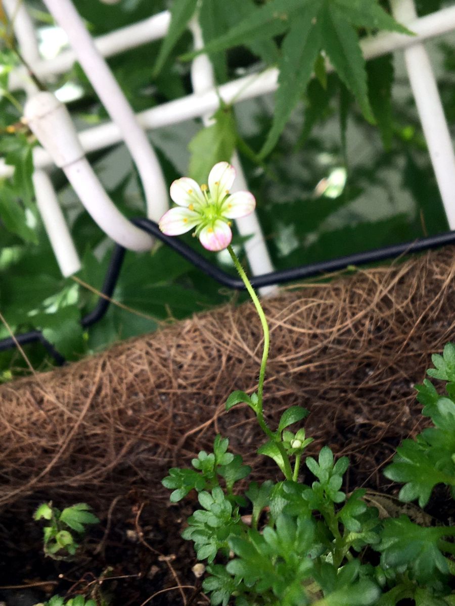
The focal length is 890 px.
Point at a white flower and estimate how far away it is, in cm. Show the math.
Pixel: (207, 208)
Edges: (162, 231), (249, 192)
Apparent size = √((249 - 162)² + (231 - 192)²) = 95 px
Physical size ≈ 2.0 cm
Depth = focal length × physical size / apparent size = 890 × 2.0 / 95 = 18.7 cm
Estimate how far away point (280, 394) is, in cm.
21.5
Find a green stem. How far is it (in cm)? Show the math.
Pixel: (264, 363)
Edges: (229, 245), (287, 479)
Apparent size = √((287 - 229)² + (479 - 245)²) = 241 px
Physical size ≈ 5.2 cm
Depth = focal length × physical size / apparent size = 890 × 5.2 / 241 = 19.2 cm
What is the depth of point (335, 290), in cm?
22.1
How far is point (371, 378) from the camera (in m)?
0.214
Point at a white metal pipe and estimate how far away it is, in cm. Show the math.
Pixel: (240, 183)
Edges: (191, 20), (269, 292)
Apparent size = √((269 - 191)² + (292 - 20)²) = 283 px
Physical size ≈ 8.3 cm
Depth = focal length × physical size / apparent size = 890 × 8.3 / 283 = 26.1 cm
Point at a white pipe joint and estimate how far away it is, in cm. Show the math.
Pixel: (79, 169)
Edges: (31, 97), (137, 250)
Apparent size = √((137 - 31)² + (250 - 97)²) = 186 px
Physical size ≈ 5.1 cm
Depth = focal length × physical size / apparent size = 890 × 5.1 / 186 = 24.4 cm
